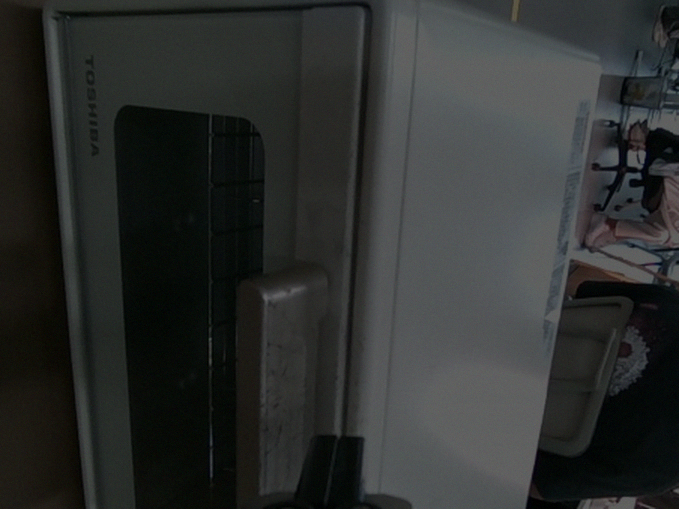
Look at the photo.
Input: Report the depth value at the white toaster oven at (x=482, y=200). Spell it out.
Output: twenty-two centimetres
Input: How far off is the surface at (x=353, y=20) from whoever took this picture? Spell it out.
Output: fifteen centimetres
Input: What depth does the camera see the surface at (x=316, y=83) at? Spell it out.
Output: seventeen centimetres
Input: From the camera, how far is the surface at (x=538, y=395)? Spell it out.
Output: thirty-four centimetres
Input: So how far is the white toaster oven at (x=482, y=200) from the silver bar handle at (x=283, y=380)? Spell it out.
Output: ten centimetres
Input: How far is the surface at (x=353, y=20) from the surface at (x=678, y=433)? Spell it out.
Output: one hundred nineteen centimetres
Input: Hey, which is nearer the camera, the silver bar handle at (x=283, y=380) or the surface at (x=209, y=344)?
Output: the silver bar handle at (x=283, y=380)
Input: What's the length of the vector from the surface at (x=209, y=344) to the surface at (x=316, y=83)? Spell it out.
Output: twenty-three centimetres
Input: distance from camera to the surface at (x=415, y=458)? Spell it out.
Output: twenty-two centimetres
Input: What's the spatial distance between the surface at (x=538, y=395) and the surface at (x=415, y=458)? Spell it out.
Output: fifteen centimetres
